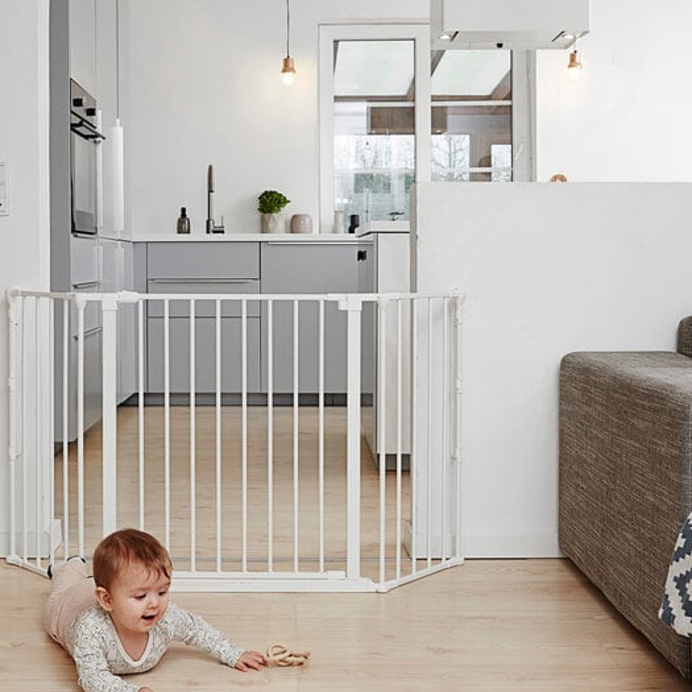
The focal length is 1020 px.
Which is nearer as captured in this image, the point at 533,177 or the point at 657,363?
the point at 657,363

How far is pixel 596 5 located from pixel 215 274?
3.02 m

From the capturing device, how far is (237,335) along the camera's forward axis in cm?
590

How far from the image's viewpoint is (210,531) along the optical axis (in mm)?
3125

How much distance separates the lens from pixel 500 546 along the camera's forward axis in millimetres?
2905

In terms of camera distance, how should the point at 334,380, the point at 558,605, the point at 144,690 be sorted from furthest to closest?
the point at 334,380 > the point at 558,605 > the point at 144,690

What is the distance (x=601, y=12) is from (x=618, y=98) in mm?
558

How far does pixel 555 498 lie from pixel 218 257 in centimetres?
337

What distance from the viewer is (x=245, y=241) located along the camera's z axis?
5.86 m

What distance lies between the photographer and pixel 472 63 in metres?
6.57

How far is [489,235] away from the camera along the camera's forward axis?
9.41 feet

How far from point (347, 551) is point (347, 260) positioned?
11.0 feet

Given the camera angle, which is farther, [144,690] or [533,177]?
[533,177]

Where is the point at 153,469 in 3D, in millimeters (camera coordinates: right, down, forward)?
(-769, 495, 4067)

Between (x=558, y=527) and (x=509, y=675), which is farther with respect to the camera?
(x=558, y=527)

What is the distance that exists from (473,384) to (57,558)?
1.28 meters

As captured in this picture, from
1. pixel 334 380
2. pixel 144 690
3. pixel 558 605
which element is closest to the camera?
pixel 144 690

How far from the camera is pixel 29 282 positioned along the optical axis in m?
2.90

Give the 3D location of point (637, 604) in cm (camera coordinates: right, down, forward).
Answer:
(63, 55, 221)

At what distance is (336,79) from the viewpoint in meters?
6.54

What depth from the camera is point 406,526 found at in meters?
3.09

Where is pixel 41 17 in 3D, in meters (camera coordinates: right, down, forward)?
(-0.88, -0.95, 2.92)

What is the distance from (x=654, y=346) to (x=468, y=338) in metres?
0.52
